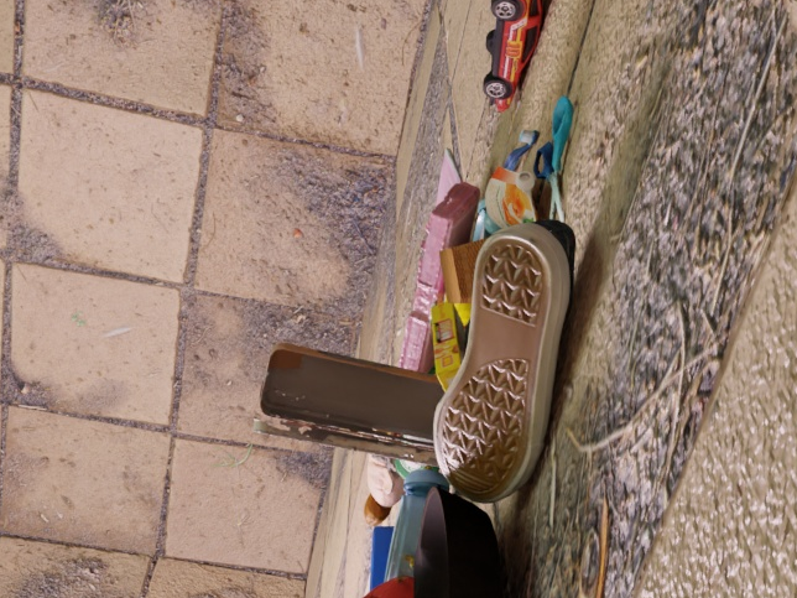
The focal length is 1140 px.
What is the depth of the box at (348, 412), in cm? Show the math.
Opposite edges: (261, 386), (433, 419)
True size parallel to the image plane: about 17.4 cm
Size in pixels = sqrt((433 - 261)^2 + (419 - 386)^2) = 175 px
Depth = focal length * true size / size in pixels = 1140 * 17.4 / 175 = 113.3 cm
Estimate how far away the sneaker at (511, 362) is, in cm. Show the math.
Opposite edges: (529, 222), (474, 502)
True size parallel to the image plane: about 21.0 cm
Size in pixels = sqrt((529 - 474)^2 + (502 - 222)^2) = 285 px
Depth = focal length * true size / size in pixels = 1140 * 21.0 / 285 = 84.0 cm
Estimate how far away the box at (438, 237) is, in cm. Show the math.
Opposite edges: (455, 165), (405, 369)
True size parallel to the image plane: about 24.6 cm
Size in pixels = sqrt((455 - 405)^2 + (369 - 165)^2) = 210 px
Depth = focal length * true size / size in pixels = 1140 * 24.6 / 210 = 133.5 cm
